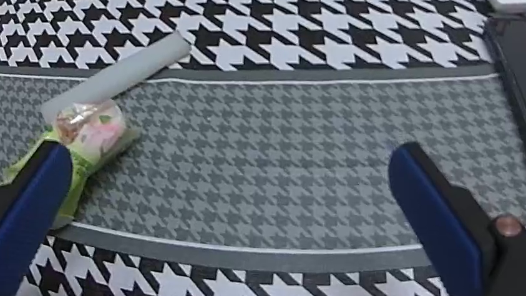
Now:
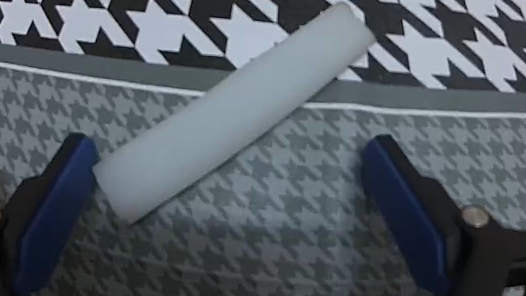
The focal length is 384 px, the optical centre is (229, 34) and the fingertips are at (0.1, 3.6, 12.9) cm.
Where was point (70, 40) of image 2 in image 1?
[44, 62]
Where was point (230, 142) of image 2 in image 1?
[103, 93]
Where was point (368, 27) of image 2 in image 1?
[193, 43]
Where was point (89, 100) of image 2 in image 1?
[48, 86]
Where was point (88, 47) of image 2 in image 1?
[53, 64]
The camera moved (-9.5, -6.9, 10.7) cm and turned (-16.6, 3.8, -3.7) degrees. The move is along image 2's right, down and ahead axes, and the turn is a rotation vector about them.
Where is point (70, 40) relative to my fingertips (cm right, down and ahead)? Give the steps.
Match in image 1: (44, 62)
Lens distortion: large, but it has little effect on this depth
Corrected for the turn = (44, 62) rotated by (16.6, -3.8, 3.7) degrees = (8, -65)
Shift in y = -65 - 40 = -105 px
Pixels from centre = -65 - 34 = -99 px
Depth = (focal length * move down - pixels from centre * move ahead) / shift = (384 * (-6.9) - (-99) * 10.7) / (-105) = (-2649.6 - (-1059.3)) / (-105) = -1590.3 / (-105) = 15.1 cm
Right of the camera ~ -6.7 cm
Down from the camera ~ 0.3 cm
Offset = (right, down, depth) - fingertips = (-6.7, 0.3, 15.1) - (0.1, 3.6, 12.9) = (-6.8, -3.3, 2.2) cm
Between the fingers? no
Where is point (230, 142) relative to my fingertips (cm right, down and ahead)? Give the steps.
Match in image 1: (103, 93)
Lens distortion: small
Corrected for the turn = (103, 93) rotated by (16.6, -3.8, 3.7) degrees = (74, -28)
Shift in y = -28 - 142 = -170 px
Pixels from centre = -28 - 34 = -62 px
Depth = (focal length * move down - pixels from centre * move ahead) / shift = (384 * (-6.9) - (-62) * 10.7) / (-170) = (-2649.6 - (-663.4)) / (-170) = -1986.2 / (-170) = 11.7 cm
Right of the camera = (x - centre x) * depth / focal length = (230 - 229) * 11.7 / 384 = 0.0 cm
Down from the camera = (y - centre y) * depth / focal length = (142 - 34) * 11.7 / 384 = 3.3 cm
Offset = (right, down, depth) - fingertips = (0.0, 3.3, 11.7) - (0.1, 3.6, 12.9) = (-0.1, -0.3, -1.2) cm
Between the fingers? yes
